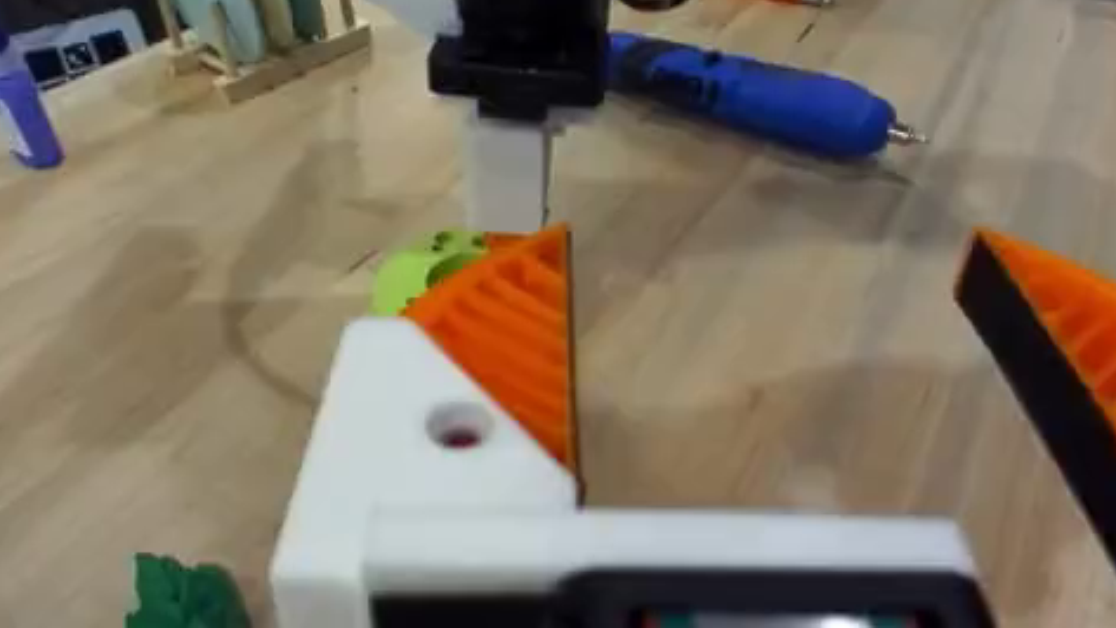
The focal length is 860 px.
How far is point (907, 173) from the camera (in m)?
0.519
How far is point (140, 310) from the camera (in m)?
0.424
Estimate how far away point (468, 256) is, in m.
0.424
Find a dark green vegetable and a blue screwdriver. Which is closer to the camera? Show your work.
Dark green vegetable: pixel (178, 591), depth ≈ 27.6 cm
Blue screwdriver: pixel (751, 95), depth ≈ 52.7 cm
Comparison: 27.6 < 52.7
Closer to the camera: dark green vegetable
